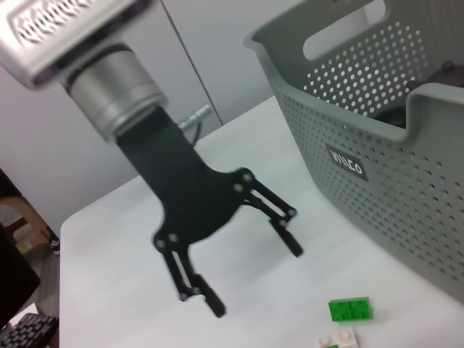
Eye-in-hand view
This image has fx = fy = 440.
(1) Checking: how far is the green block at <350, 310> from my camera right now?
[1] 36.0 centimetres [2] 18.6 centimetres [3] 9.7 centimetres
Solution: 1
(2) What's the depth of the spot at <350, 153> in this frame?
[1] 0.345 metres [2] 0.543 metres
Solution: 1
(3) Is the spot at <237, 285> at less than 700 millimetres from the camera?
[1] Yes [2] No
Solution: 1
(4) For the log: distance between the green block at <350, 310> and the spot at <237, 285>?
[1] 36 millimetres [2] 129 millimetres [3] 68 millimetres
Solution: 2
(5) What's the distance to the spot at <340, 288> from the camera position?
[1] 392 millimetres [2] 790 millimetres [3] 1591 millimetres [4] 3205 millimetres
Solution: 1
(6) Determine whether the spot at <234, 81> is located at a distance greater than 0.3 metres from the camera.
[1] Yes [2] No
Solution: 1
